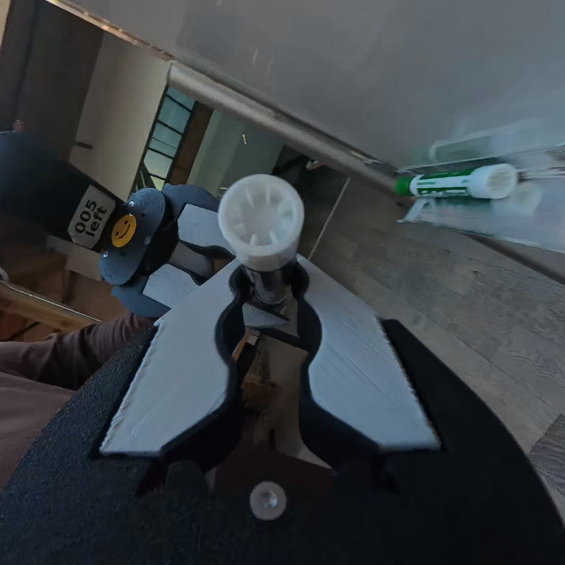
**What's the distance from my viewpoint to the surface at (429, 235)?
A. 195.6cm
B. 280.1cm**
A. 195.6cm

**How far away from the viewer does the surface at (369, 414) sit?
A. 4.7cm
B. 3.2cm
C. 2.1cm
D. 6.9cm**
D. 6.9cm

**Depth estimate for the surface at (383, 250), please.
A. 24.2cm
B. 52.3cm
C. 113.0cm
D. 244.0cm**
D. 244.0cm

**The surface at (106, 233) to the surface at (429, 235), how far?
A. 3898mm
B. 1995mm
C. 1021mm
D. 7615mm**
B. 1995mm

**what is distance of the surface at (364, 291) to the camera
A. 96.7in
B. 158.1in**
A. 96.7in

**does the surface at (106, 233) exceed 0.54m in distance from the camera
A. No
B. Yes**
A. No

